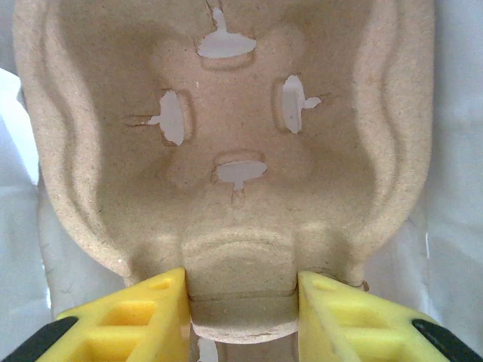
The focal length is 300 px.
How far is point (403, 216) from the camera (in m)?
0.083
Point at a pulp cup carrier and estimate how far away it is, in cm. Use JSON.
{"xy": [226, 136], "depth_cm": 12.1}
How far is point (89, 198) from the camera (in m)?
0.085
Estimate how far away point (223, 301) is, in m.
0.088
